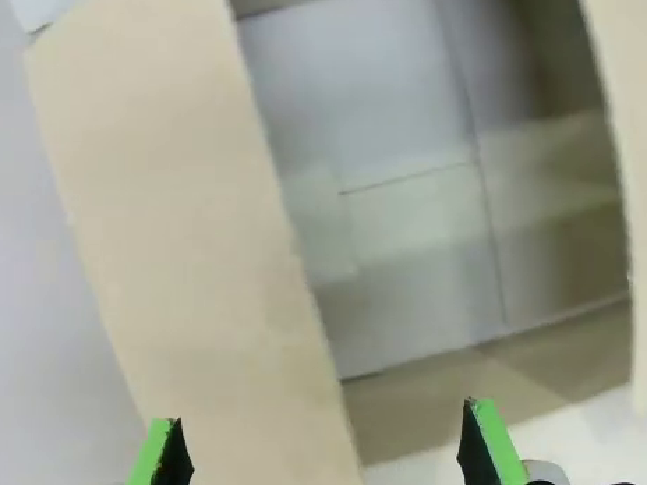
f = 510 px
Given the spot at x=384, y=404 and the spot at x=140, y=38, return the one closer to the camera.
The spot at x=140, y=38
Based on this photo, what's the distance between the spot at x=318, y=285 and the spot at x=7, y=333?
Approximately 23.9 centimetres
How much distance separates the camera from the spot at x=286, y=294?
Approximately 16.7 centimetres
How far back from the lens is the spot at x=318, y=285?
Approximately 32.8 centimetres
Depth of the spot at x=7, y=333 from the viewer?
Approximately 32.7 centimetres
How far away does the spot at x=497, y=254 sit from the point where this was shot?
Approximately 33.1 centimetres
